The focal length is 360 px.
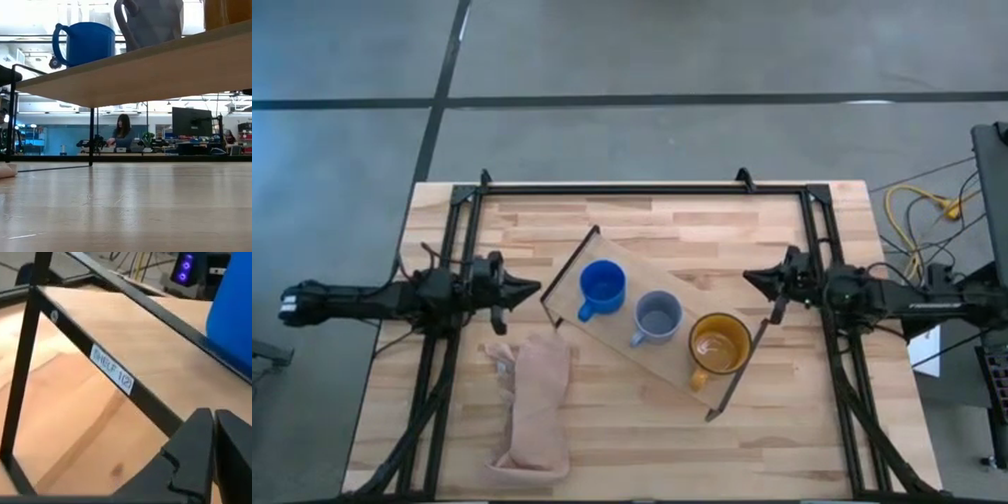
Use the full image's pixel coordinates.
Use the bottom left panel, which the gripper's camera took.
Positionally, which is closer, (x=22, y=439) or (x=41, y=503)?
(x=41, y=503)

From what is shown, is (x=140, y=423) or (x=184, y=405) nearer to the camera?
(x=184, y=405)

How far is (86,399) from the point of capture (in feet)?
1.355

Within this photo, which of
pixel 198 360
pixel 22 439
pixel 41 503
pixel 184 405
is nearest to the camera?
pixel 41 503

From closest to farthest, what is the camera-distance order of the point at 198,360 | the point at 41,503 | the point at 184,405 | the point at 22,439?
the point at 41,503 < the point at 184,405 < the point at 198,360 < the point at 22,439

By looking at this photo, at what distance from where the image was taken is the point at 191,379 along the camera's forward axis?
185mm

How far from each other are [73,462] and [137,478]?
0.277 meters

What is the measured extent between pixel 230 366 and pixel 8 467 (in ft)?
0.670

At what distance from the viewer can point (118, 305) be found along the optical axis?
24.8cm

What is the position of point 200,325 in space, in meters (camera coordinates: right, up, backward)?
(0.056, 0.039, -0.262)

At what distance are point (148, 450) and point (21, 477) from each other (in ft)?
0.412

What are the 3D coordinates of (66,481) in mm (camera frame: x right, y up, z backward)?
(-48, -86, -313)

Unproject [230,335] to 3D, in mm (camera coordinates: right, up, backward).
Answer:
(61, 25, -200)

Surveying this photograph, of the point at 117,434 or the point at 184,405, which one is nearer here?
the point at 184,405

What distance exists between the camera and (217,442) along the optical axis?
0.089m

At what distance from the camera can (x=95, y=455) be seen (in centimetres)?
34.6

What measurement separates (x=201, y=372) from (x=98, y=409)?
0.733 ft

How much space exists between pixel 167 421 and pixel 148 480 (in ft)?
0.306

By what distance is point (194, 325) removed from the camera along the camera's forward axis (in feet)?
0.858

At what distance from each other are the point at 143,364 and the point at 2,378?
0.265 meters

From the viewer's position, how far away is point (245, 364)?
0.651 ft

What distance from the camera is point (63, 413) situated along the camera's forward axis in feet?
1.260

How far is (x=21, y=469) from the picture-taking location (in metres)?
0.309
